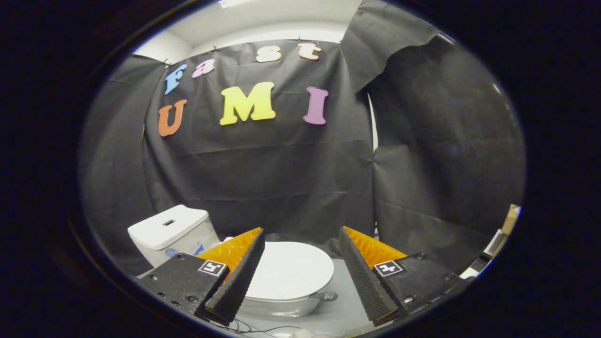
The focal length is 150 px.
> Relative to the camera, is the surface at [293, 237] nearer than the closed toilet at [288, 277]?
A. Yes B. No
B
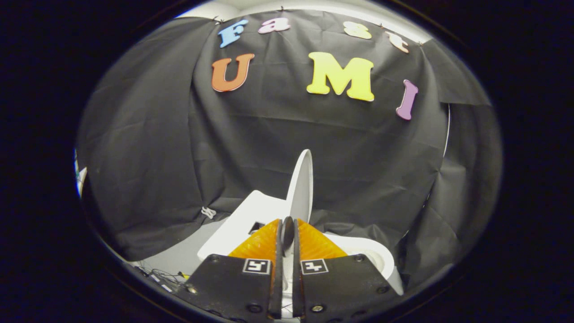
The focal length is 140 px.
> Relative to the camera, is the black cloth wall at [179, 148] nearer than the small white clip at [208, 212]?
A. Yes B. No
A
